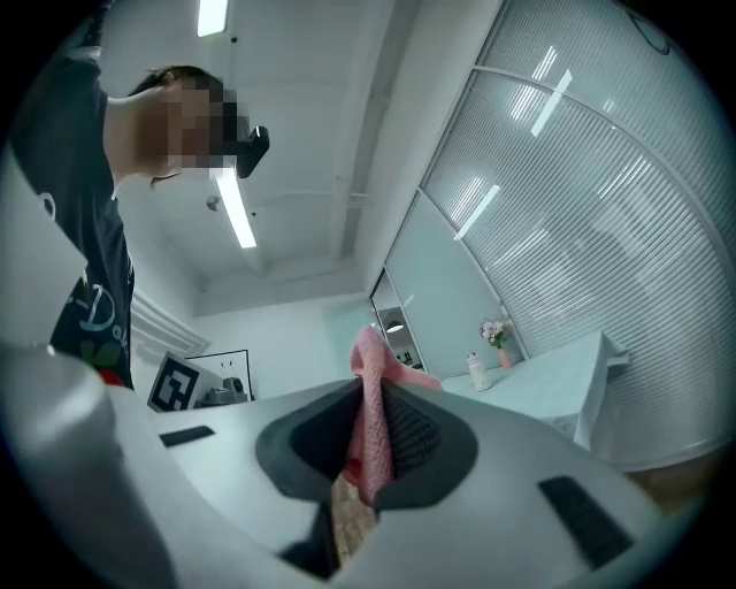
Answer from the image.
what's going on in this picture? a gripper is holding a pink cloth in a bright white room, with a person in a dark printed shirt leaning in on the left and a table with flowers by a ribbed glass partition on the right.
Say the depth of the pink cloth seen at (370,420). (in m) I'd estimate 0.09 m.
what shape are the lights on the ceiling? they're long, straight rectangular strips.
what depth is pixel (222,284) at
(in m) I'd estimate 2.72 m.
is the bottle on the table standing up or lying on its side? it's standing upright.
